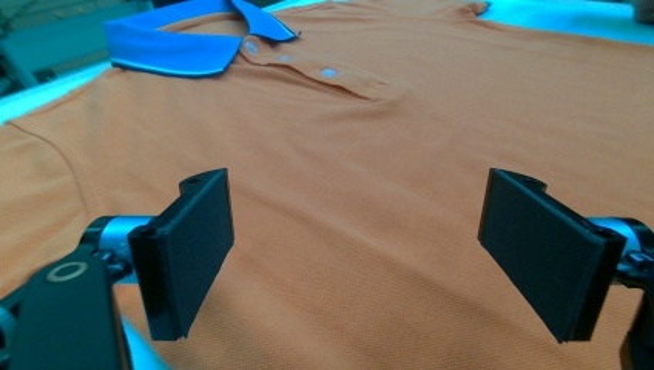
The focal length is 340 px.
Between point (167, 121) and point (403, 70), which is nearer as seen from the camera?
point (167, 121)

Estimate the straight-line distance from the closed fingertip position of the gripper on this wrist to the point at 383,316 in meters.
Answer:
0.049

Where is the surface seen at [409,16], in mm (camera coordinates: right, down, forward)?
(101, -208, 410)

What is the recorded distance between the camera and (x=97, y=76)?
1.010 ft

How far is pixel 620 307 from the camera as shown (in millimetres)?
116

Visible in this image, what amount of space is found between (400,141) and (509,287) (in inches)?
4.29

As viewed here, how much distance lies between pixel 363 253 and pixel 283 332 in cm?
4.9

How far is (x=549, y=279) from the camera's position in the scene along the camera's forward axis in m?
0.077

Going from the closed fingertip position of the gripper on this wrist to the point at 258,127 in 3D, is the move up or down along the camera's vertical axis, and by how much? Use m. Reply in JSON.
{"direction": "up", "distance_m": 0.048}

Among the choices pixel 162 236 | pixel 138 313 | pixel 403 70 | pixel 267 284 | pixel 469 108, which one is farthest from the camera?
pixel 403 70

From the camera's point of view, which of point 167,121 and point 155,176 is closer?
point 155,176

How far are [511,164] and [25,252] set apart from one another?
0.852 ft

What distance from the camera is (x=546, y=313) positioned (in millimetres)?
79

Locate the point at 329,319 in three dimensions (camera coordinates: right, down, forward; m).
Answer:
(0.001, 0.053, 0.130)

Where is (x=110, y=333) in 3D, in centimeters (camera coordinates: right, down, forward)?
(-3.2, 2.2, 4.9)

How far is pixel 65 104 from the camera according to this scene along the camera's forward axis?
27.5cm

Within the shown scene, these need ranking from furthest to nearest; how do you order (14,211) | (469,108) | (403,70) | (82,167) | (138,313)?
(403,70) > (469,108) > (82,167) > (14,211) > (138,313)

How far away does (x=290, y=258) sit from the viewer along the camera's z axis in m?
0.152

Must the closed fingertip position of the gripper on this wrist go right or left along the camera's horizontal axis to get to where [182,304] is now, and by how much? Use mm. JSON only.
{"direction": "left", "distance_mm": 42}

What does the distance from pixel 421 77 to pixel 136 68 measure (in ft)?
0.827

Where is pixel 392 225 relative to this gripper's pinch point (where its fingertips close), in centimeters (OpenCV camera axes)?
(2.2, 1.3, 5.1)

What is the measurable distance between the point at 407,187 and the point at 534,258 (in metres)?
0.104

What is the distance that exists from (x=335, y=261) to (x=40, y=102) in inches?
11.72

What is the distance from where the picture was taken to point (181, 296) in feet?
0.244

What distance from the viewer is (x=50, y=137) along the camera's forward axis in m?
0.237

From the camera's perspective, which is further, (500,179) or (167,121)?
(167,121)

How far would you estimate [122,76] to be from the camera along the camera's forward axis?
30.0 cm
